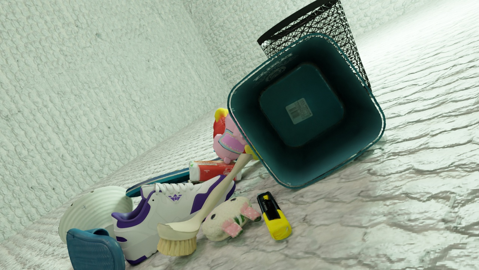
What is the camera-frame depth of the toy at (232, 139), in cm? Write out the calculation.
Opposite edges: (216, 110), (243, 153)
Real size parallel to the image plane ≈ 10.9 cm
Apparent size = √((243 - 216)² + (153 - 110)²) = 51 px
Focal length ≈ 340 px
Depth = focal length × real size / apparent size = 340 × 10.9 / 51 = 72.7 cm
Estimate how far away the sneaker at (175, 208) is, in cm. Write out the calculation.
Opposite edges: (126, 261), (223, 175)
Real size parallel to the image plane ≈ 24.6 cm
Apparent size = √((223 - 126)² + (261 - 175)²) = 130 px
Depth = focal length × real size / apparent size = 340 × 24.6 / 130 = 64.3 cm
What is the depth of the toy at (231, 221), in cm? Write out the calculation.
Opposite edges: (206, 237), (251, 204)
Real size parallel to the image plane ≈ 8.6 cm
Apparent size = √((251 - 206)² + (237 - 204)²) = 56 px
Depth = focal length × real size / apparent size = 340 × 8.6 / 56 = 52.2 cm
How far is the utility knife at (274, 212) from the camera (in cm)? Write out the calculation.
Opposite edges: (263, 192), (284, 238)
Real size parallel to the image plane ≈ 7.5 cm
Apparent size = √((284 - 263)² + (238 - 192)²) = 51 px
Depth = focal length × real size / apparent size = 340 × 7.5 / 51 = 50.0 cm
